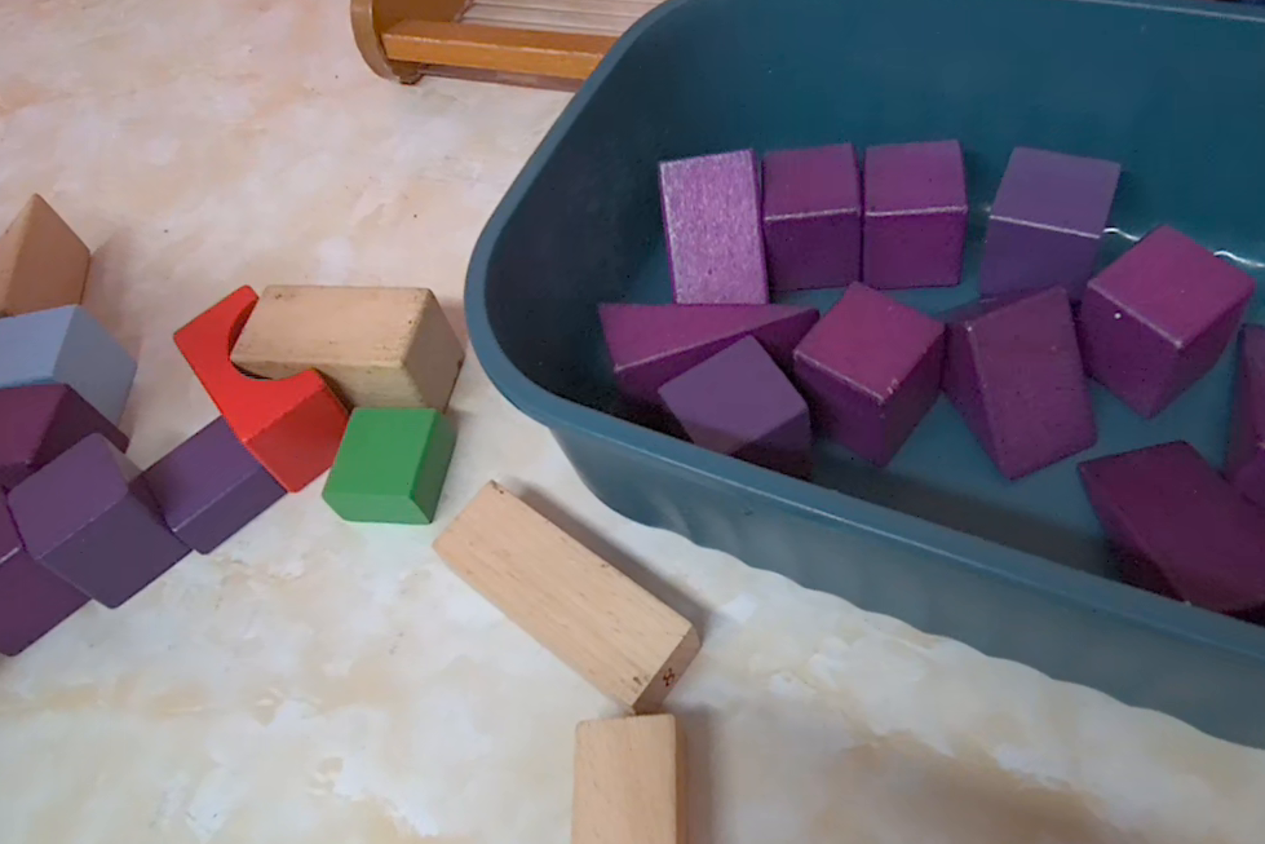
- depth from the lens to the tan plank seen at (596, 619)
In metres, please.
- about 0.221 metres
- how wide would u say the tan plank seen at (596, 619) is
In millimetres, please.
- about 26 millimetres
